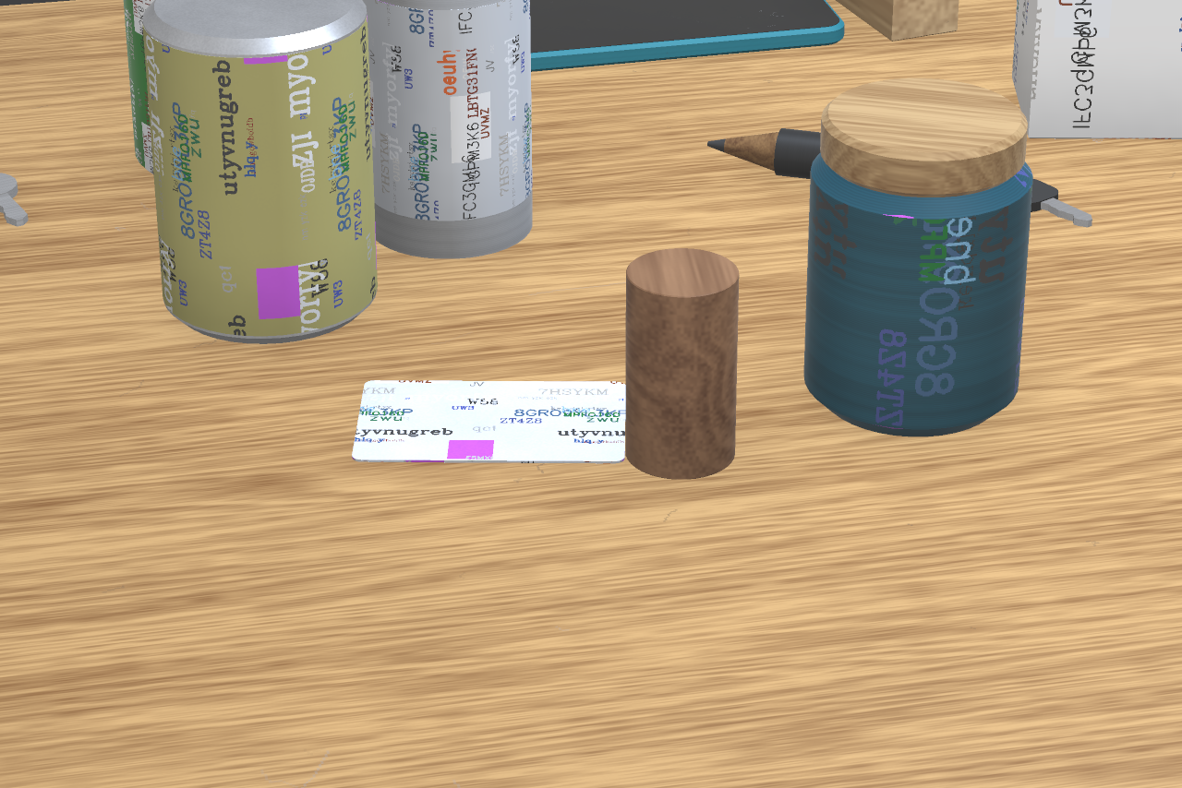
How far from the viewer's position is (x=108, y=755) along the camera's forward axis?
2.742 ft

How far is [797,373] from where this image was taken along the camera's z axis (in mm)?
1032

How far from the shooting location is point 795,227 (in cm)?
113.4

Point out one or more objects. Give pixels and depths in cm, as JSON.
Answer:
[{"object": "card", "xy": [491, 422], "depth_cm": 100.0}, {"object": "cylinder", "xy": [681, 363], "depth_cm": 94.9}]

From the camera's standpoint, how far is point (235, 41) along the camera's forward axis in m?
1.000

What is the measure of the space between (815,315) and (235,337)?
0.199 m

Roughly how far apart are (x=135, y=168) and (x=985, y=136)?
0.371m

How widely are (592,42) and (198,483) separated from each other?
37.2 centimetres

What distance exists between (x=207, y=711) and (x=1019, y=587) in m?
0.239

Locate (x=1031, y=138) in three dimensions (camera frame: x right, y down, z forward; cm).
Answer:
(17.0, -9.9, 120.6)

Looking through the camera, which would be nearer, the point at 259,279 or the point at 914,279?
the point at 914,279

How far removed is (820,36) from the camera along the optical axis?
1289 millimetres

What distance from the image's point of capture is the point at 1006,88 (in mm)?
1252

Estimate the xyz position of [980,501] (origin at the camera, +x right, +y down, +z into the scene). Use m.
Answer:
(0.119, 0.033, 0.956)

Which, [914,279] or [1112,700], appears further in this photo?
[914,279]

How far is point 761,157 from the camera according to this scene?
116.9 centimetres

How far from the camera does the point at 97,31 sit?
1.309 m

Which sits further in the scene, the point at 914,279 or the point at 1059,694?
the point at 914,279
